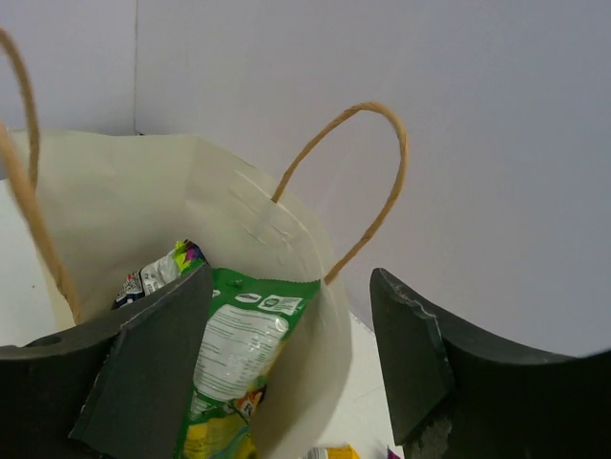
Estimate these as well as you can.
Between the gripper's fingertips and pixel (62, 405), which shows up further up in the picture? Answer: The gripper's fingertips
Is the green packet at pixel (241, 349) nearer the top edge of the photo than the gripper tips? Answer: No
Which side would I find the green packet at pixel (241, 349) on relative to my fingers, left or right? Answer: Left
